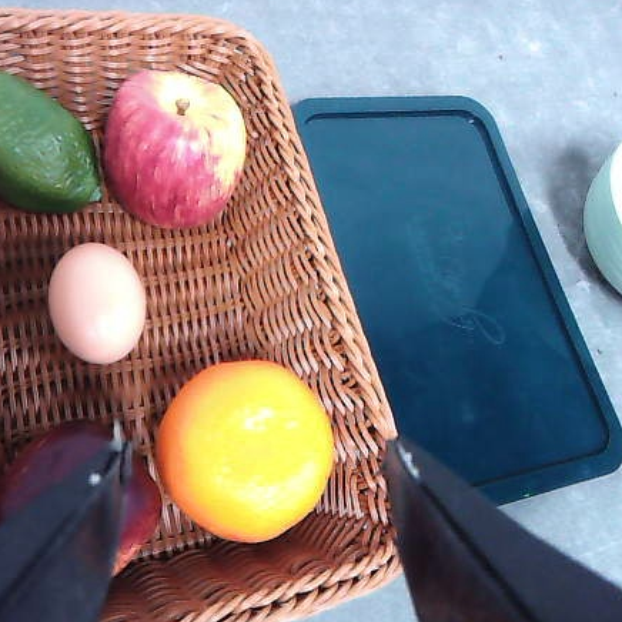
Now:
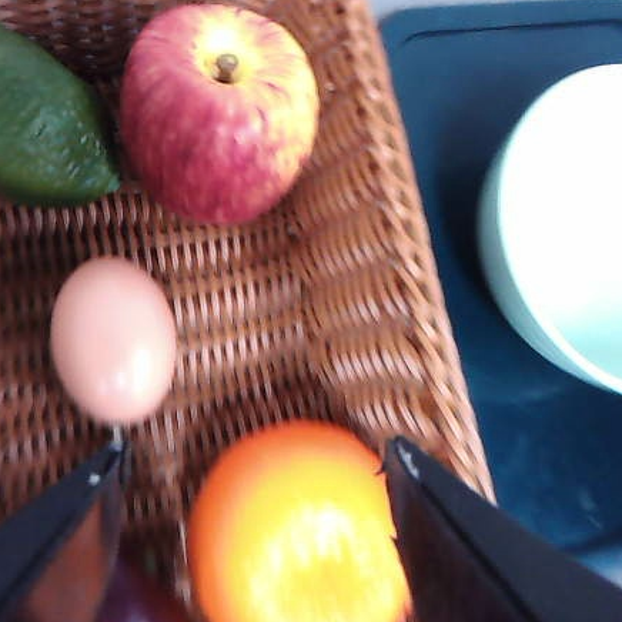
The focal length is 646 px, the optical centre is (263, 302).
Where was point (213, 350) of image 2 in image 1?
[171, 326]
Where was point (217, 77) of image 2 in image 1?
[176, 112]
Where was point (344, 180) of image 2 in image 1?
[267, 196]
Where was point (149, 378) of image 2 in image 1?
[126, 323]
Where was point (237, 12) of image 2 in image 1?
[188, 75]
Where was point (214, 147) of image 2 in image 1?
[175, 153]
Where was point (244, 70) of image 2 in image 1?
[195, 108]
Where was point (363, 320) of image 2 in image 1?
[285, 292]
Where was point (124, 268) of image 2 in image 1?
[107, 249]
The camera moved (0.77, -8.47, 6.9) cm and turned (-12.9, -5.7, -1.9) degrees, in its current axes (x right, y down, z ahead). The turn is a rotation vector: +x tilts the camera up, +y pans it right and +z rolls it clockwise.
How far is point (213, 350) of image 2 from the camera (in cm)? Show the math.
Same point in image 1: (171, 326)
Lens distortion: small
With the camera's turn undone = (171, 326) rotated by (12.9, 5.7, 1.9) degrees = (237, 177)
Disparity in y = 177 - 350 = -173 px
Pixels from centre = 177 - 302 = -125 px
Depth = (focal length * move down - pixels from centre * move ahead) / disparity = (646 * (-8.47) - (-125) * 6.9) / (-173) = (-5471.62 - (-862.5)) / (-173) = -4609.12 / (-173) = 26.6 cm
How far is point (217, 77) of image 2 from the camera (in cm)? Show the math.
Same point in image 1: (176, 112)
Lens distortion: small
With the camera's turn undone = (176, 112) rotated by (12.9, 5.7, 1.9) degrees = (245, -60)
Disparity in y = -60 - 77 = -137 px
Pixels from centre = -60 - 302 = -362 px
Depth = (focal length * move down - pixels from centre * move ahead) / disparity = (646 * (-8.47) - (-362) * 6.9) / (-137) = (-5471.62 - (-2497.8)) / (-137) = -2973.82 / (-137) = 21.7 cm
